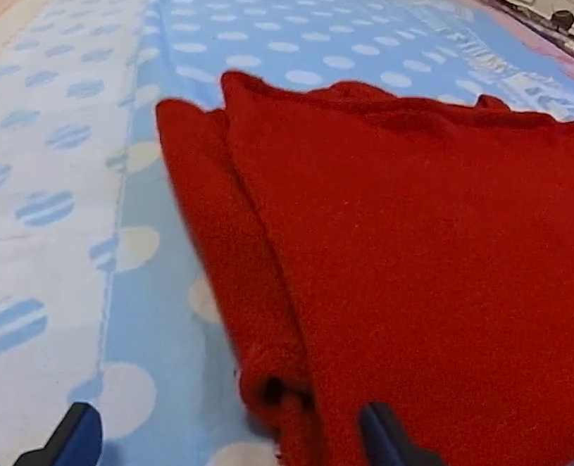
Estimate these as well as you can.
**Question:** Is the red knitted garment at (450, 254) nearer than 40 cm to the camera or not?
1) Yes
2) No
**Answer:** 1

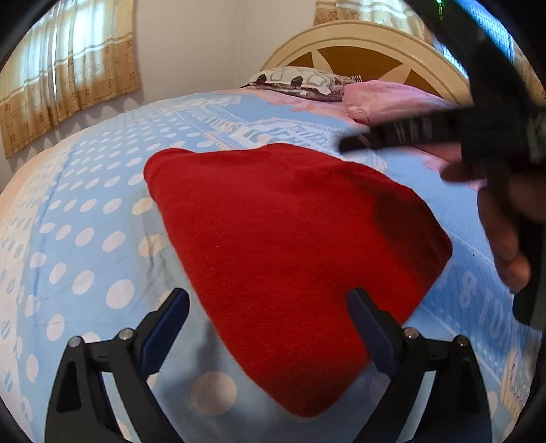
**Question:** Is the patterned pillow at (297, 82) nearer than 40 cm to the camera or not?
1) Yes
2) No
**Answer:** 2

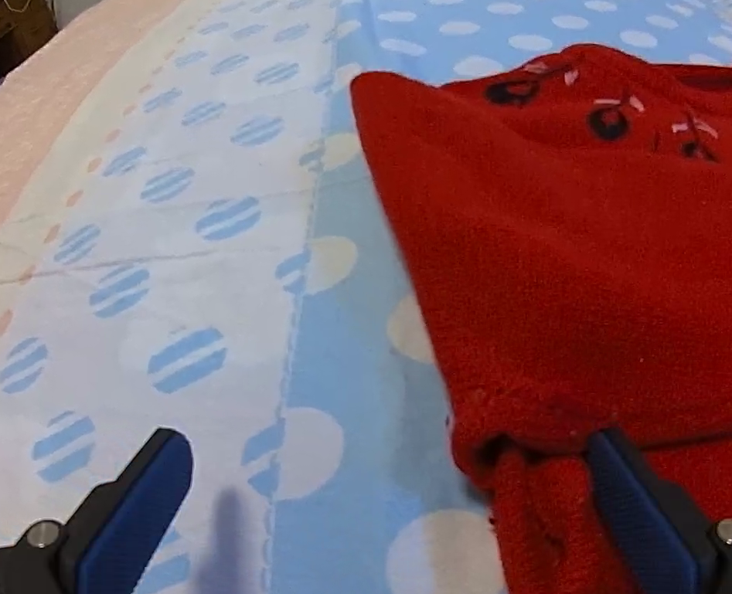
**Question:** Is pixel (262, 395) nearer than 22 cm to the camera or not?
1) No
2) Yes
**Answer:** 2

